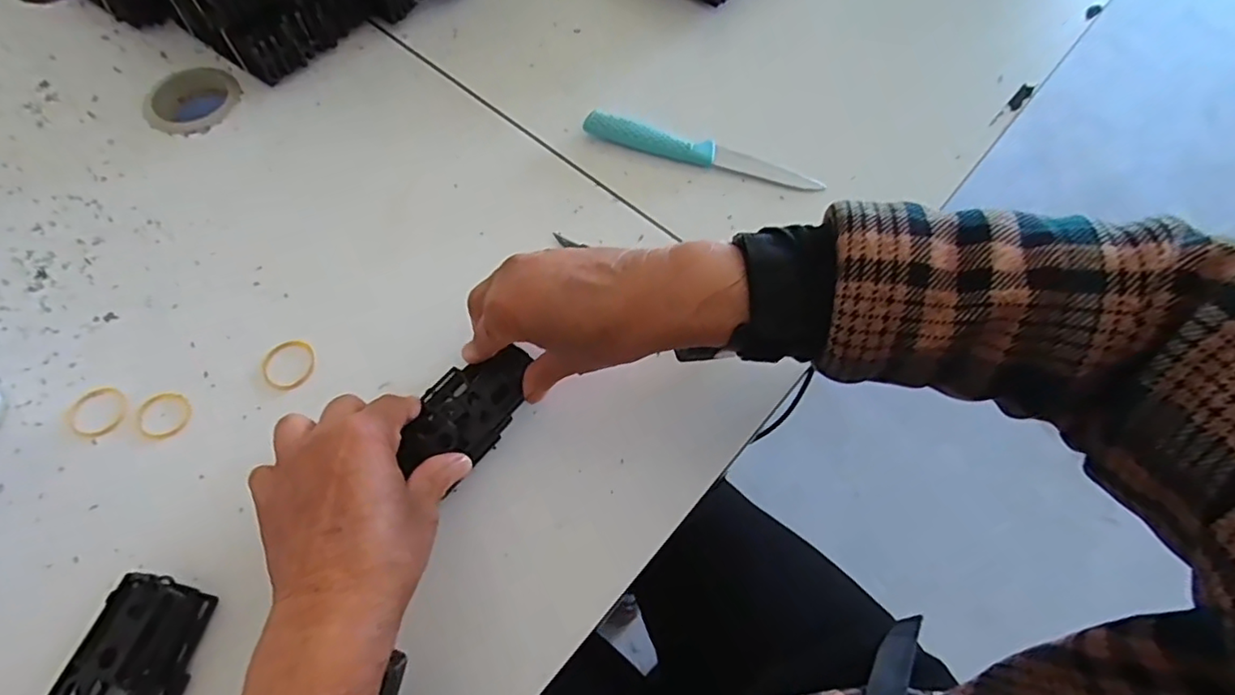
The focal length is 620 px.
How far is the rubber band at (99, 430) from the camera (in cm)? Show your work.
Edge pixels: (68, 411), (126, 411)
True size across the view: about 3.5 cm
Size in the image = 126 - 68 = 58 px
Distance from the camera = focal length * true size / size in the image = 620 * 3.5 / 58 = 37.4 cm
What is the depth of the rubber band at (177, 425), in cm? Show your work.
Edge pixels: (137, 414), (192, 414)
True size across the view: about 3.3 cm
Size in the image = 192 - 137 = 55 px
Distance from the camera = focal length * true size / size in the image = 620 * 3.3 / 55 = 37.2 cm
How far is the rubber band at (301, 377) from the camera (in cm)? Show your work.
Edge pixels: (260, 366), (316, 366)
True size across the view: about 3.4 cm
Size in the image = 316 - 260 = 56 px
Distance from the camera = focal length * true size / size in the image = 620 * 3.4 / 56 = 37.6 cm
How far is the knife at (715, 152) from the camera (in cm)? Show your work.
Edge pixels: (583, 121), (824, 186)
True size across the view: about 18.7 cm
Size in the image = sqrt((824 - 583)^2 + (186 - 121)^2) = 250 px
Distance from the camera = focal length * true size / size in the image = 620 * 18.7 / 250 = 46.4 cm
